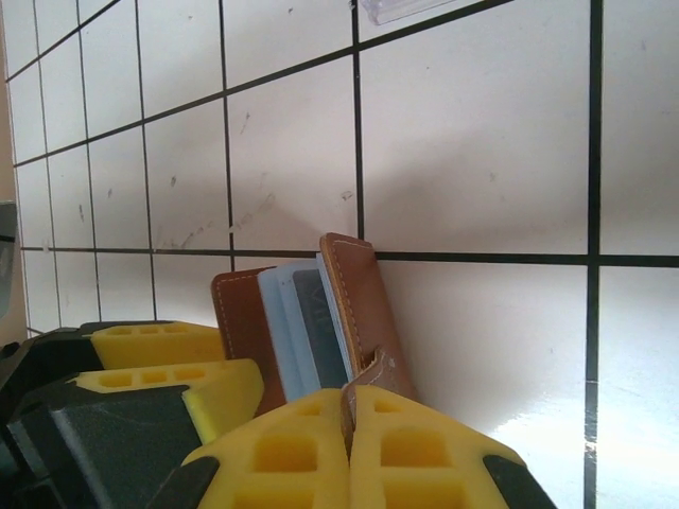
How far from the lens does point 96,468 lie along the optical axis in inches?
4.88

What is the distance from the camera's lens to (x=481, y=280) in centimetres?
17.3

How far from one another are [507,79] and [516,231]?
0.194ft

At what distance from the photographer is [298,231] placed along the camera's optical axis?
23.2 cm

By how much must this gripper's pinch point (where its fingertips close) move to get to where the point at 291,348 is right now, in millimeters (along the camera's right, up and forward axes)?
(-19, 2, 58)

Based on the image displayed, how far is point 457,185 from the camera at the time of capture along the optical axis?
17.6 cm

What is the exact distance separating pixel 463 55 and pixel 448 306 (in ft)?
0.344

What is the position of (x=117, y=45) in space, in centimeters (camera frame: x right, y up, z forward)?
(-18.0, 17.4, 33.6)

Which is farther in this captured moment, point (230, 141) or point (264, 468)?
point (230, 141)

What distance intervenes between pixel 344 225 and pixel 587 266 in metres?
0.109

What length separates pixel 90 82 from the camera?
1.206ft

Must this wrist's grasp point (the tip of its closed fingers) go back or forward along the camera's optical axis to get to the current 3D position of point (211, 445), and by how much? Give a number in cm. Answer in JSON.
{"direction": "back", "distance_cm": 2.6}

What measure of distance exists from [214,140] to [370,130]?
0.392 ft

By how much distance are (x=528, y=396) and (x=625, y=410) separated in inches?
1.25

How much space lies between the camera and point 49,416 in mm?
121

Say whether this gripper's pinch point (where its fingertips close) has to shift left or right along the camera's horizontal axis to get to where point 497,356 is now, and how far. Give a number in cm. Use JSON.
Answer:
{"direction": "right", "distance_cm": 6.3}

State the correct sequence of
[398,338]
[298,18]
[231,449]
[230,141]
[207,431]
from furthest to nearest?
[230,141]
[298,18]
[398,338]
[207,431]
[231,449]

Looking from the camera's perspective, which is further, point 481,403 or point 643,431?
point 481,403

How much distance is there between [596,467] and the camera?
5.98 inches

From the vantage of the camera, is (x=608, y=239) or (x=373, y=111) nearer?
(x=608, y=239)

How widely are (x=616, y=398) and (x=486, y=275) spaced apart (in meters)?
0.062

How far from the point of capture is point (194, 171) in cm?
28.6

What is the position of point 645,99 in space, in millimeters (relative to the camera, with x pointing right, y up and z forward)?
(100, 52, 136)

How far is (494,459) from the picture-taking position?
0.061m

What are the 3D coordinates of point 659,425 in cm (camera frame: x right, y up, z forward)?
(10.8, -5.6, 14.0)

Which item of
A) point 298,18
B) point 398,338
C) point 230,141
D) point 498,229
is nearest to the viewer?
point 498,229

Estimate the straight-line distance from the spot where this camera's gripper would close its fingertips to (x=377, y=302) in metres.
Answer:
0.084
